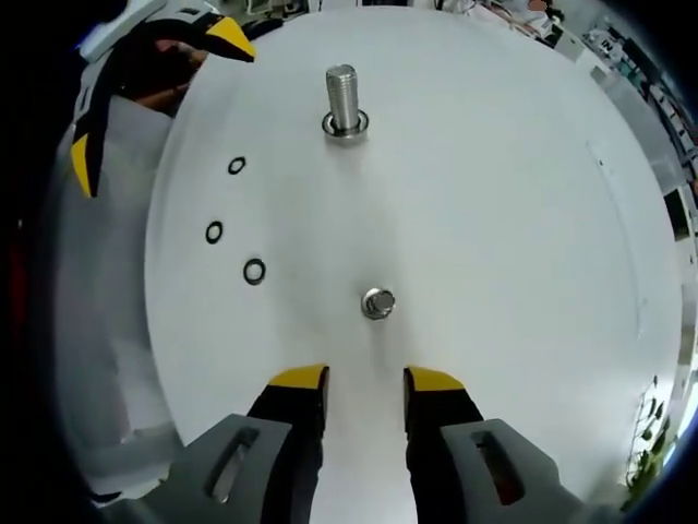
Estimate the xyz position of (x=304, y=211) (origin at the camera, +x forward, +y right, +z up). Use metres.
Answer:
(0.158, -0.038, 0.040)

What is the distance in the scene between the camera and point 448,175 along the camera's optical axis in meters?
0.159

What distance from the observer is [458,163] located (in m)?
0.161

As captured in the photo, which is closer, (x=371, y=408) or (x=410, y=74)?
(x=371, y=408)

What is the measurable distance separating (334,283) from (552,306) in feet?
0.576

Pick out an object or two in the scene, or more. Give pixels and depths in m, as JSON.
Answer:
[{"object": "washers", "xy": [254, 271], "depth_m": 0.151}, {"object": "small bolt", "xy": [377, 304], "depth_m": 0.141}]

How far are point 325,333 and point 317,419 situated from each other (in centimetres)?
7.5

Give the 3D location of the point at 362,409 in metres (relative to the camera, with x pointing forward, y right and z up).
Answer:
(0.133, 0.003, -0.094)

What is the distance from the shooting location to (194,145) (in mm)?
179

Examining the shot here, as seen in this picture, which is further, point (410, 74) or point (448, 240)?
point (410, 74)

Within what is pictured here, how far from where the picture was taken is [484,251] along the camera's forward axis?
0.148 m

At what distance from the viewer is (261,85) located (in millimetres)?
191

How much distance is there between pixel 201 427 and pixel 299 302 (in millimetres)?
155

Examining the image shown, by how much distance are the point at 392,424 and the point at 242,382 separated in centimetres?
10.9

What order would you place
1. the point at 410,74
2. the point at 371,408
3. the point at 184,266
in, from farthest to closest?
1. the point at 410,74
2. the point at 184,266
3. the point at 371,408

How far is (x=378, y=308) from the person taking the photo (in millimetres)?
139

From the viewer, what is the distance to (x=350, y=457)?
125 millimetres

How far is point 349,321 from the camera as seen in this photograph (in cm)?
14.3
